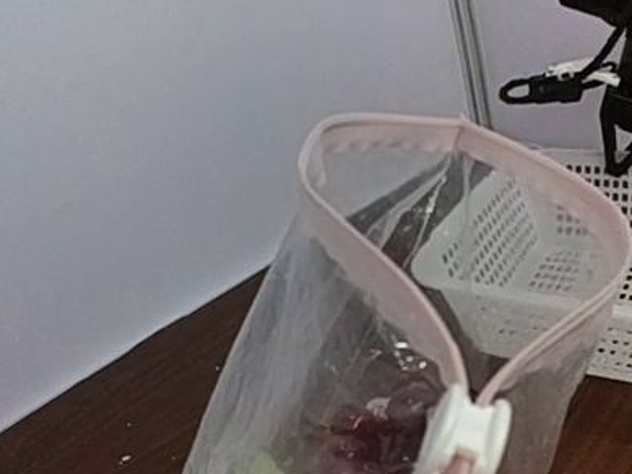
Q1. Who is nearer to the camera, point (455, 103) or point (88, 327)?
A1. point (88, 327)

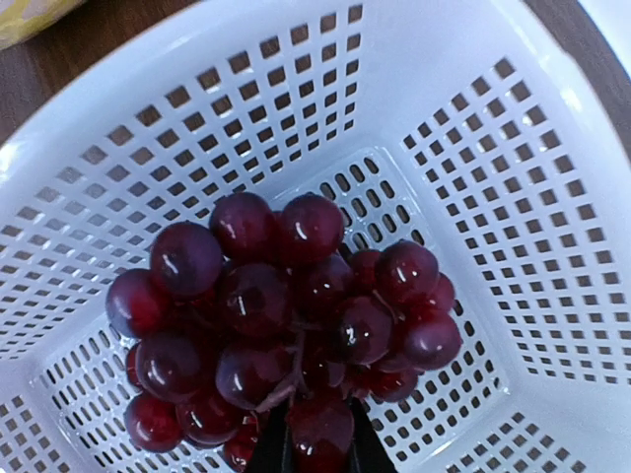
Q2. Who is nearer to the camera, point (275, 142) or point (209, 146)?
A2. point (209, 146)

